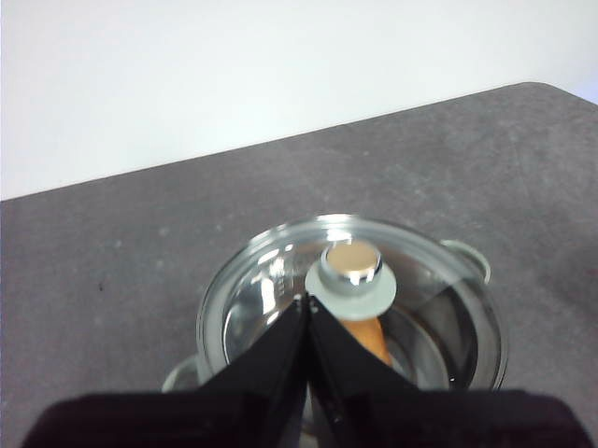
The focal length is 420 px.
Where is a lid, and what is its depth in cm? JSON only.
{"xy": [349, 252], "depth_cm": 31.5}
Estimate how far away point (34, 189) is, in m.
0.721
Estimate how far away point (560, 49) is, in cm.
104.3
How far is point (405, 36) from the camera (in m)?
0.843
